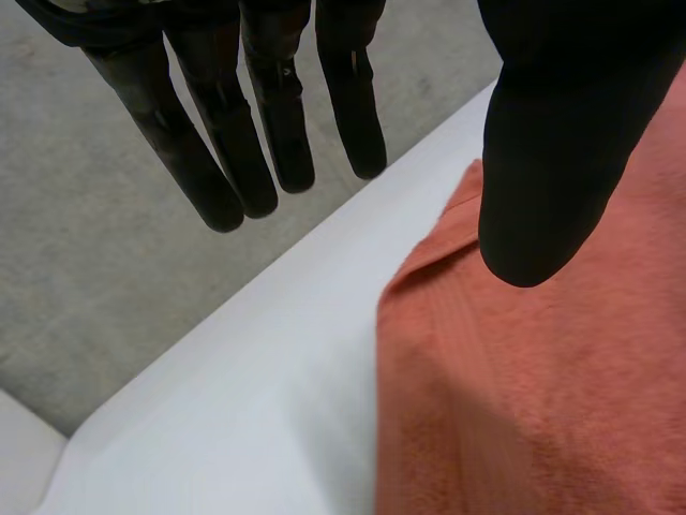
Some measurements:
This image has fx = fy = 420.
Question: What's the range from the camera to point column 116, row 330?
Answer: 60.4 cm.

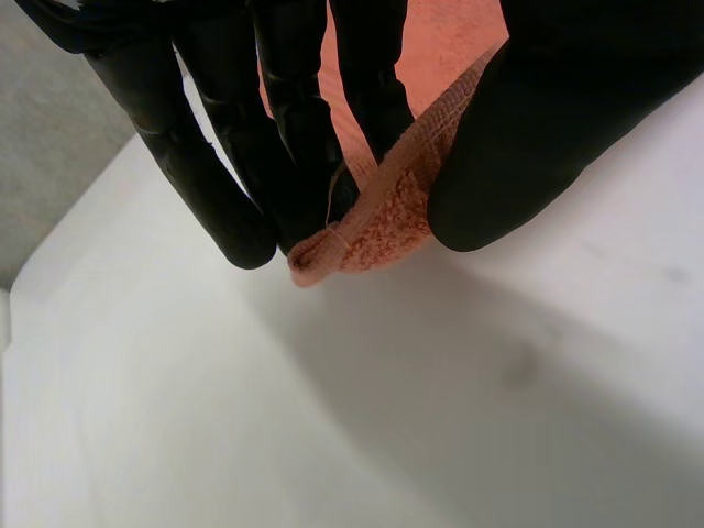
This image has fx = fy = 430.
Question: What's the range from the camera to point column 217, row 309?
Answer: 25.1 cm.

